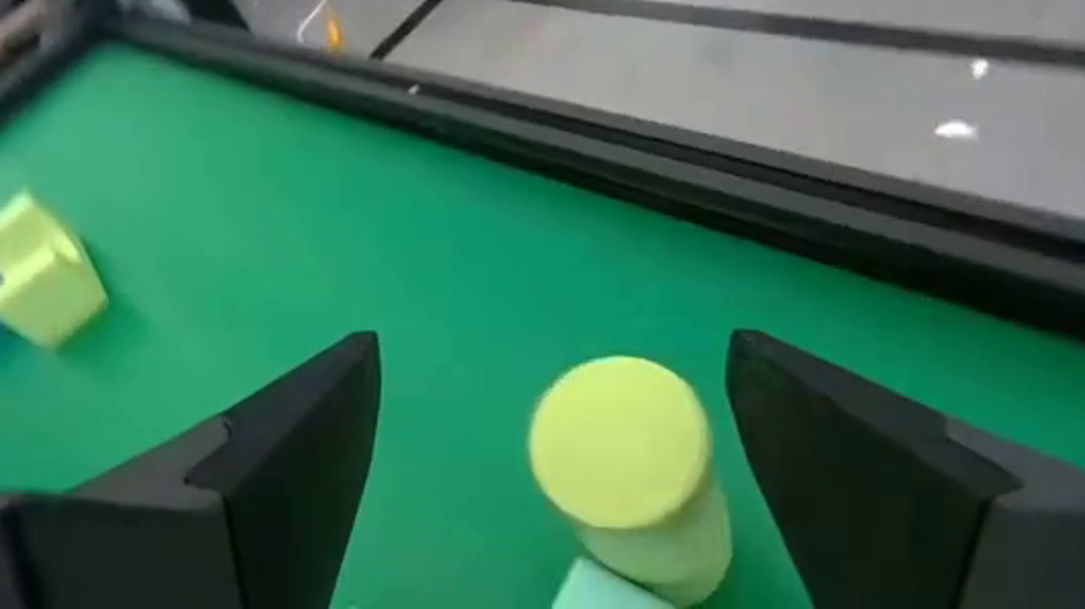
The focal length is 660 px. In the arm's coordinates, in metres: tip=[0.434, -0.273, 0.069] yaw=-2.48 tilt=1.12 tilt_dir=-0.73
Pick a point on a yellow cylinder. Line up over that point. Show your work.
Yellow cylinder: pixel (620, 456)
Where the gripper would land: (571, 394)
Gap right in the picture ≈ 0.008 m
Gap up in the picture ≈ -0.013 m
Picture right, in the arm's axes = (cos(yaw), sin(yaw)) = (cos(-2.48), sin(-2.48)) = (-0.789, -0.614)
Picture up, in the arm's axes = (-sin(yaw), cos(yaw)) = (0.614, -0.789)
Move = gap right × picture right + gap up × picture up = 0.008 × (-0.789, -0.614) + (-0.013) × (0.614, -0.789) = (-0.014, 0.005) m
Target = tip + move = (0.434, -0.273) + (-0.014, 0.005) = (0.420, -0.268) m
Distance to move = √((-0.014)² + 0.005²) = 0.015 m
Lined up before the move (within 0.02 m)? 0.015 < 0.02, so yes
